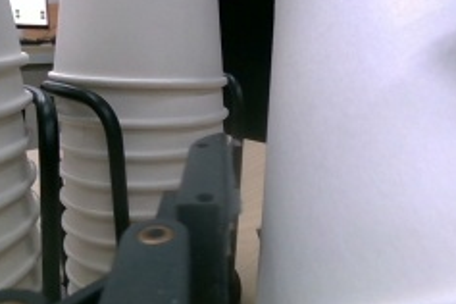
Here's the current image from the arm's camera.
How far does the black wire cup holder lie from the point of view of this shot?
156 millimeters
